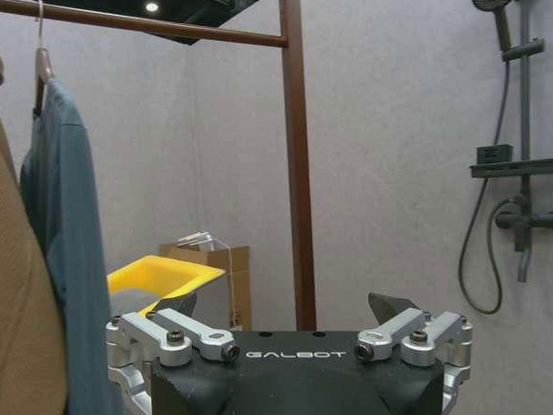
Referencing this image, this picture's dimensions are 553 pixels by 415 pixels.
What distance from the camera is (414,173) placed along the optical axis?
4.704 ft

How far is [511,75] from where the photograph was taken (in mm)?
1194

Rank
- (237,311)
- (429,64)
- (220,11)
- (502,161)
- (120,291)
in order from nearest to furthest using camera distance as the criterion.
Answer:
(502,161) → (429,64) → (120,291) → (237,311) → (220,11)

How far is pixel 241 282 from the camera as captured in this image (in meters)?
2.152

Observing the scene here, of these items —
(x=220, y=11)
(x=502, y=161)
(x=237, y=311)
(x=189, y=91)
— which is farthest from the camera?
(x=220, y=11)

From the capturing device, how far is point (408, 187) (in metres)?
1.451

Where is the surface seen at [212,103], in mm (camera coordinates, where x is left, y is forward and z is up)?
(416, 2377, 681)

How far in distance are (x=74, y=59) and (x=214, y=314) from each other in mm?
1670

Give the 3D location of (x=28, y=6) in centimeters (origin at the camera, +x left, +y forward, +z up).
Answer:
(41.3, 59.6, 33.4)

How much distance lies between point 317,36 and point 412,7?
1.490ft

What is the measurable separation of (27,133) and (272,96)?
1.329m

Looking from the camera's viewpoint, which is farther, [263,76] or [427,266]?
[263,76]

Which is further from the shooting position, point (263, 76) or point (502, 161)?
point (263, 76)

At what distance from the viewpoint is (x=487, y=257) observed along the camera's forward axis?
1270 mm

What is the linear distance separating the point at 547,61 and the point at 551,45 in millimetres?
48

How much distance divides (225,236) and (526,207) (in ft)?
5.348

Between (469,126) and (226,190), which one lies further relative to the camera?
(226,190)

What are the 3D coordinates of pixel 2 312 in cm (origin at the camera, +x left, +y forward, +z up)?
(28.2, 35.9, -10.8)

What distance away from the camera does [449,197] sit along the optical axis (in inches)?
53.01

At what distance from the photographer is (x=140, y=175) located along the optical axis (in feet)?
7.607

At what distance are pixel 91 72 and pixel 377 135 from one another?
1.710 metres

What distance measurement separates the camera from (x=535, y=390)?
3.888 ft

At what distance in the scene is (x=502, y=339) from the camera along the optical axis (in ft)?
4.085
